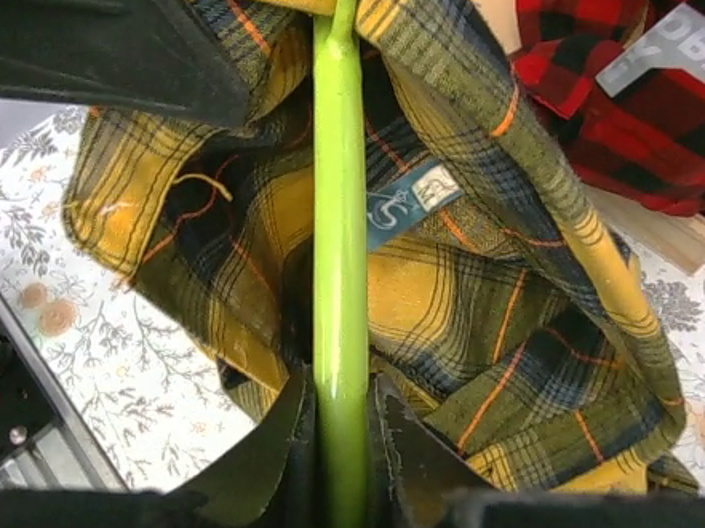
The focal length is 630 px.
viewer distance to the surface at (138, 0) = 5 in.
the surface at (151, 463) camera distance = 20 in.
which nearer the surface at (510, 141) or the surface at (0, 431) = The surface at (510, 141).
